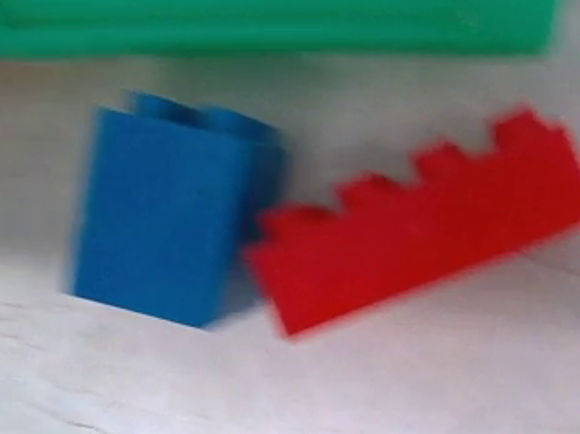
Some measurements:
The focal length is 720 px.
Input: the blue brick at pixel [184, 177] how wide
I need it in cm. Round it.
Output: 3 centimeters
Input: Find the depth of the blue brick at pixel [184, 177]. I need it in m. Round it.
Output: 0.14 meters
